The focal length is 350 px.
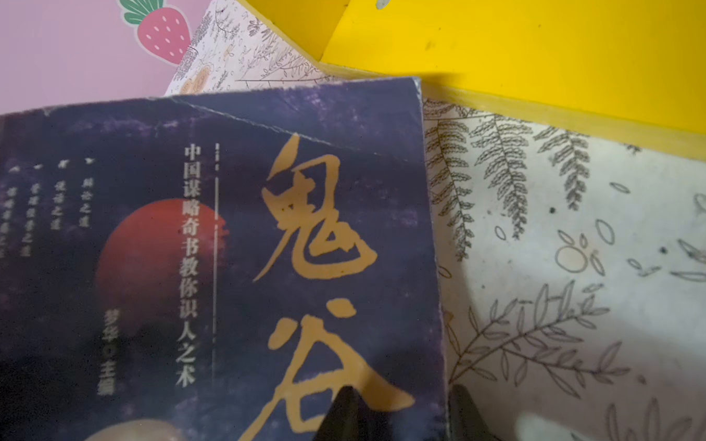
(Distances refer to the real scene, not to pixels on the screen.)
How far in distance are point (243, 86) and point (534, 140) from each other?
10.01 inches

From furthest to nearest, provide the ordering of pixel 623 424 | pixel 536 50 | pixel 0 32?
pixel 0 32 > pixel 536 50 > pixel 623 424

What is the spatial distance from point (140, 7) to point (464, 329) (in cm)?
56.4

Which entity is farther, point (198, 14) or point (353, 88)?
point (198, 14)

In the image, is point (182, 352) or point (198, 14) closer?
point (182, 352)

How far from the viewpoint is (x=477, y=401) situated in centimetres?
9.7

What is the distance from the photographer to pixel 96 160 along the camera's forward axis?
124mm

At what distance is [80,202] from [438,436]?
0.406 ft

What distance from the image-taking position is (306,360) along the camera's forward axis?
101 millimetres

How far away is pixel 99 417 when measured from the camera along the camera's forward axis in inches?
4.21

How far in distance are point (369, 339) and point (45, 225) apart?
104mm

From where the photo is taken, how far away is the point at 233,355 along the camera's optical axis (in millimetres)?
105

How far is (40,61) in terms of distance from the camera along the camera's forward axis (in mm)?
456

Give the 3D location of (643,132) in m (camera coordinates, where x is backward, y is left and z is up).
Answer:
(-0.079, -0.074, 0.021)

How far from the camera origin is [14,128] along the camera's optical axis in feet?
0.427

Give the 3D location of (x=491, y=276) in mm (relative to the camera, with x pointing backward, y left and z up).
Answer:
(-104, -43, -16)

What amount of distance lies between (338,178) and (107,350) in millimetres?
79

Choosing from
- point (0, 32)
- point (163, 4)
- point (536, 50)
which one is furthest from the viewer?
point (163, 4)

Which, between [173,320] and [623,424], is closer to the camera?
[623,424]

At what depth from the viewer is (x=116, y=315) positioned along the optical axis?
112 millimetres

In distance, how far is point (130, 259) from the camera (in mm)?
115

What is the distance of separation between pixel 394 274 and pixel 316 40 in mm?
141

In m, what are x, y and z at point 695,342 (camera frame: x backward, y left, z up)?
(-0.067, -0.074, -0.025)
